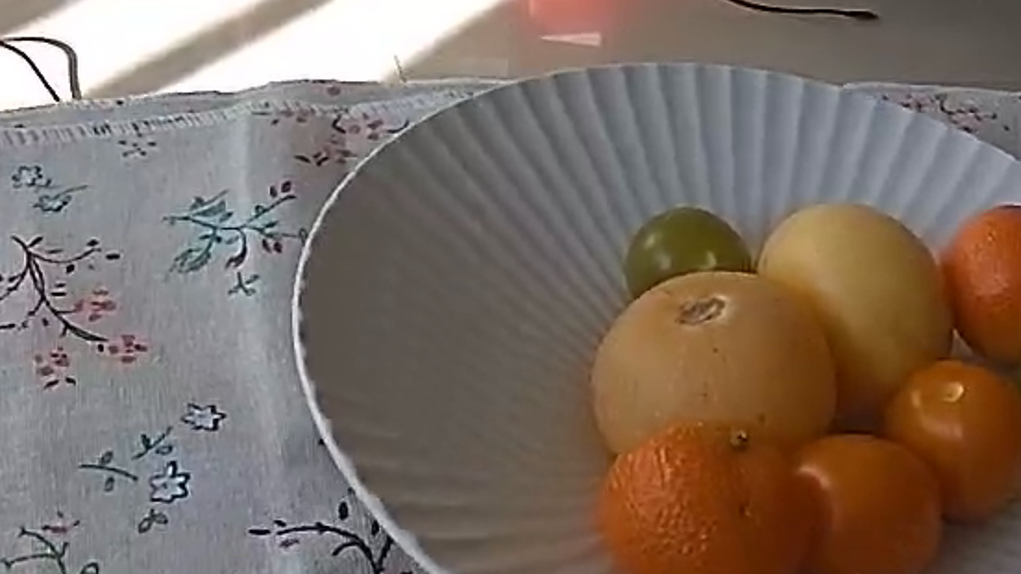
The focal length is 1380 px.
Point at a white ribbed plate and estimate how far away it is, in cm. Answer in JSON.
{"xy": [463, 273], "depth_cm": 31.2}
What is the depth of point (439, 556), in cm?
23.4
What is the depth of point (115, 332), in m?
0.318
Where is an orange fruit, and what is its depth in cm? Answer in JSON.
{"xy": [709, 523], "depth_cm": 23.5}
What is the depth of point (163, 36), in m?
1.050
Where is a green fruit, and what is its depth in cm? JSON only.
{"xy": [688, 239], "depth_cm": 30.7}
